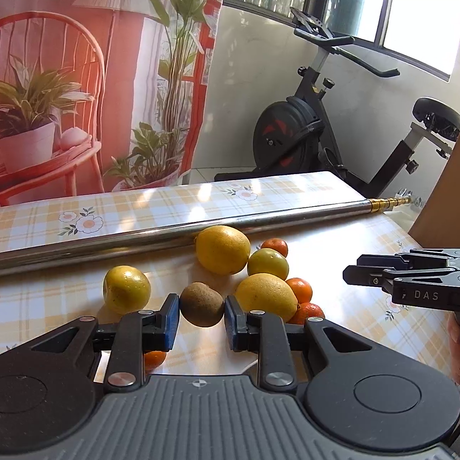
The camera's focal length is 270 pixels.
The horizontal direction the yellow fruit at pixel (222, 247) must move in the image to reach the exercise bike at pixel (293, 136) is right.
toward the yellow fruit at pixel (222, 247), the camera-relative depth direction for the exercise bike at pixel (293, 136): closer
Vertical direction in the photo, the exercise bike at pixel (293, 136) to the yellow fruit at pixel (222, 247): down.
